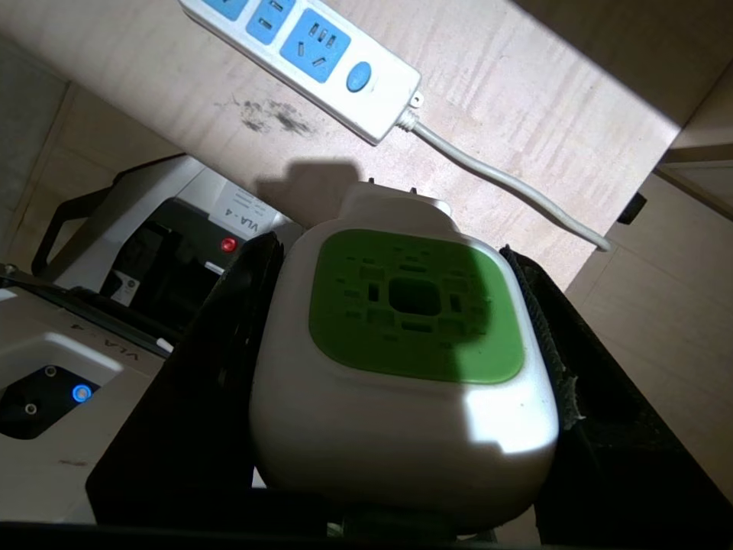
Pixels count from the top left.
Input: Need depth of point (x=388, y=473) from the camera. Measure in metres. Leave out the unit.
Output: 0.073
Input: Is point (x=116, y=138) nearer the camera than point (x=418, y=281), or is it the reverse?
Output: point (x=418, y=281)
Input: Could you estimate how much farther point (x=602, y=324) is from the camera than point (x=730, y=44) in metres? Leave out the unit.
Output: 0.771
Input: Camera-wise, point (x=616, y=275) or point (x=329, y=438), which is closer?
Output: point (x=329, y=438)
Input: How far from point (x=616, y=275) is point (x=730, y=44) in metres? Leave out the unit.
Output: 0.836
